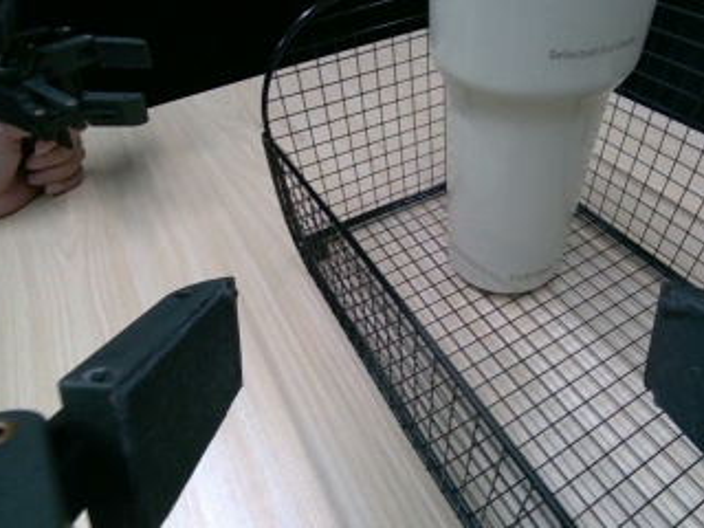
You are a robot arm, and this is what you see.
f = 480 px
Between pixel (588,500) and pixel (544,350), which is at greater depth?
1: pixel (588,500)
2: pixel (544,350)
2
Tell me the distance from the viewpoint to the tumbler at (524,141).
1: 10.6 centimetres
2: 22.1 centimetres
2
Work out how far pixel (456,289) is from the camera's viewpoint.
1: 309.8 centimetres
2: 32.0 centimetres
3: 68.3 centimetres
4: 145.4 centimetres
2
How much deeper does pixel (284,504) sit in the image than pixel (174,485)?
1: 16.5 centimetres
2: 25.7 centimetres
1
